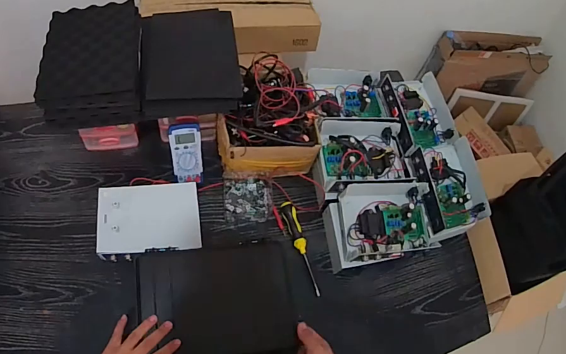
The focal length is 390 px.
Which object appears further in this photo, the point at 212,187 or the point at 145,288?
the point at 212,187

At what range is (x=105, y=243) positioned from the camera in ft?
2.27

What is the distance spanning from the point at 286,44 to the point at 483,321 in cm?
98.8

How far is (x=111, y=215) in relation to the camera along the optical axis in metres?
0.71

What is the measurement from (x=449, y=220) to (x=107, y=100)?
788 mm

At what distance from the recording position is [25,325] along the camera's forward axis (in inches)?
24.72

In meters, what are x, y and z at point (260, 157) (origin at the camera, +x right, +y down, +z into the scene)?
(-0.046, -0.039, 0.791)

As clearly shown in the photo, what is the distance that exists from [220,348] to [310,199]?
392 millimetres

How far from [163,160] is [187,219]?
0.568ft

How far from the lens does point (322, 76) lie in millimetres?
927

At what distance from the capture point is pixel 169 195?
2.497 ft

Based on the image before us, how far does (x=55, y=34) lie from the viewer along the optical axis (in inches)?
26.05

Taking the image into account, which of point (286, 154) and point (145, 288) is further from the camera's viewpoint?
point (286, 154)

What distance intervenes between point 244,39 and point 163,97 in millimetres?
487

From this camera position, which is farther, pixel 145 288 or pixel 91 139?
pixel 91 139

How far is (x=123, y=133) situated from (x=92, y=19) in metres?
0.27

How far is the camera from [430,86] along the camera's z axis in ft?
3.15

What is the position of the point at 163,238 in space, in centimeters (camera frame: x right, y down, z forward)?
(-22.3, 12.2, 71.2)

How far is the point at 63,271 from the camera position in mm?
701

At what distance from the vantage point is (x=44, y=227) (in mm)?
725

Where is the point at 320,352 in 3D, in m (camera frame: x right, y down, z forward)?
(0.073, 0.287, 0.588)
